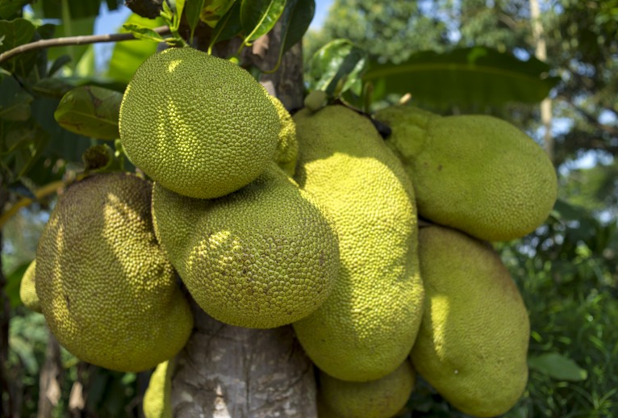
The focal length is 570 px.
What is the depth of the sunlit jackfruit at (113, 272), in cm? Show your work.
Edge pixels: (113, 172), (113, 370)
Real span ~ 35.4 cm
Span in the image = 370 - 172 = 198 px
Distance = focal length * real span / span in the image = 570 * 35.4 / 198 = 101.9 cm
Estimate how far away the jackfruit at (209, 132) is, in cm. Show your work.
Edge pixels: (118, 123), (279, 123)
Real span ~ 23.9 cm
Span in the image = 279 - 118 = 161 px
Distance = focal length * real span / span in the image = 570 * 23.9 / 161 = 84.6 cm
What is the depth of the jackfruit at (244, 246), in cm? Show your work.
Edge pixels: (159, 243), (338, 243)
Real span ~ 27.2 cm
Span in the image = 338 - 159 = 179 px
Distance = focal length * real span / span in the image = 570 * 27.2 / 179 = 86.6 cm
